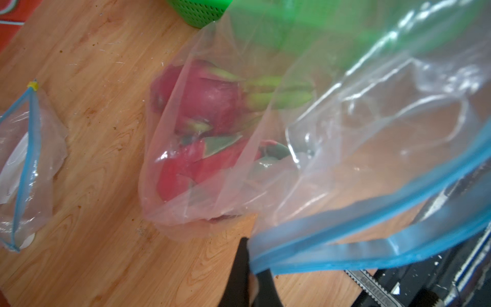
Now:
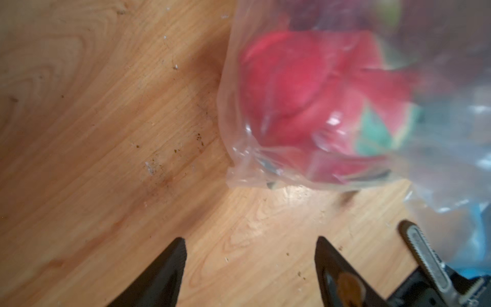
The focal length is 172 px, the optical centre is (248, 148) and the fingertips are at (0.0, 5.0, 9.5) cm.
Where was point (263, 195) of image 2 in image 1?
[208, 240]
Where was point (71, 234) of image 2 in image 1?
[105, 278]
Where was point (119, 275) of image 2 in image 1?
[129, 305]
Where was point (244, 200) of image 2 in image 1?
[196, 244]
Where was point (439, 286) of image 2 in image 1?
out of view
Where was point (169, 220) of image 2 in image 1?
[153, 264]
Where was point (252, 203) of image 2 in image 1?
[202, 246]
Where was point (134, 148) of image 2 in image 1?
[131, 221]
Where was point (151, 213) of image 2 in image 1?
[142, 261]
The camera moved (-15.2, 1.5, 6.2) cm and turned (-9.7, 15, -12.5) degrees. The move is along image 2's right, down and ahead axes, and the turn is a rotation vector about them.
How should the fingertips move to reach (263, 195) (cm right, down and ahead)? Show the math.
In image 1: (208, 240)
Lens distortion: small
Corrected for the turn = (208, 240) rotated by (9.7, -15, 12.5) degrees = (144, 198)
Shift in x = 144 - 263 = -119 px
Pixels from centre = 144 - 248 = -104 px
Depth = (focal length × move right - pixels from centre × move ahead) / shift = (172 × (-15.2) - (-104) × 6.2) / (-119) = (-2614.4 - (-644.8)) / (-119) = -1969.6 / (-119) = 16.6 cm
Right of the camera ≈ 1.5 cm
Down from the camera ≈ 4.3 cm
From the fingertips = (right, down, depth) - fingertips = (1.5, 4.3, 16.6) - (0.0, 5.0, 9.5) = (1.5, -0.7, 7.1) cm
Between the fingers? no
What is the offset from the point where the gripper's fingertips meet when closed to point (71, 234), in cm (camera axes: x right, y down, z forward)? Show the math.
In image 1: (105, 278)
Lens distortion: small
Corrected for the turn = (105, 278) rotated by (9.7, -15, 12.5) degrees = (-1, 226)
Shift in x = -1 - 71 = -72 px
Pixels from centre = -1 - 248 = -249 px
Depth = (focal length × move right - pixels from centre × move ahead) / shift = (172 × (-15.2) - (-249) × 6.2) / (-72) = (-2614.4 - (-1543.8)) / (-72) = -1070.6 / (-72) = 14.9 cm
Right of the camera ≈ -15.3 cm
Down from the camera ≈ 7.0 cm
From the fingertips = (right, down, depth) - fingertips = (-15.3, 7.0, 14.9) - (0.0, 5.0, 9.5) = (-15.3, 2.0, 5.4) cm
Between the fingers? no
